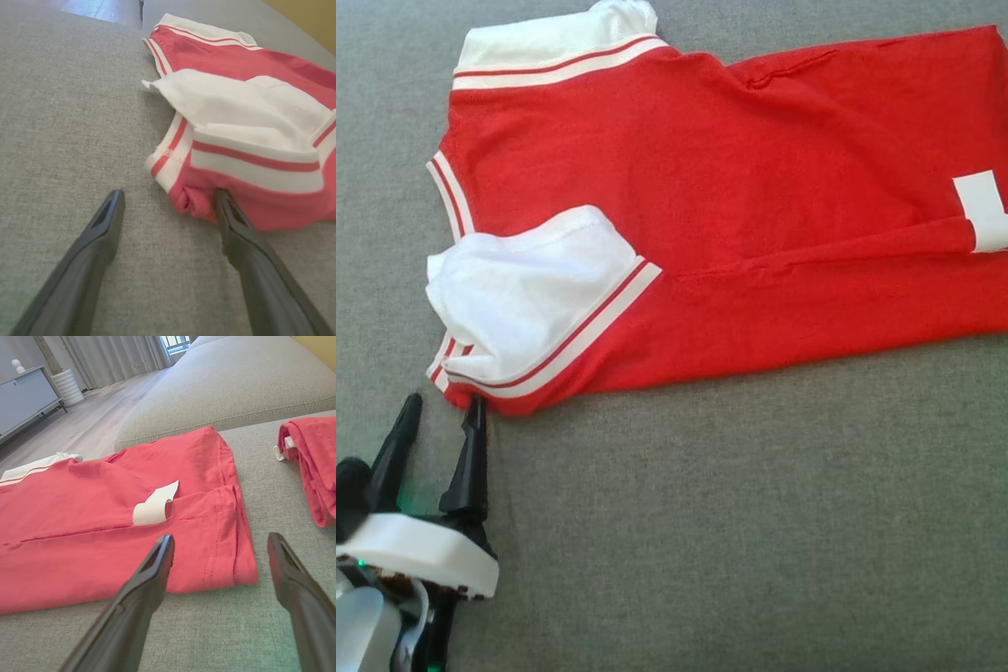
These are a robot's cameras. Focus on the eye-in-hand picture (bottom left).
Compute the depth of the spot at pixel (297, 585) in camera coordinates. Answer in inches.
2.8

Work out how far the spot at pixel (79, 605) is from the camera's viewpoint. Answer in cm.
17.1

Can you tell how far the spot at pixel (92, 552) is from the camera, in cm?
18.7

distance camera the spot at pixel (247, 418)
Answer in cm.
45.1

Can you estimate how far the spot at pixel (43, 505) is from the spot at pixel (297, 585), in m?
0.263

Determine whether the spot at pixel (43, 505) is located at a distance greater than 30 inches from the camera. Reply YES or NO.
NO

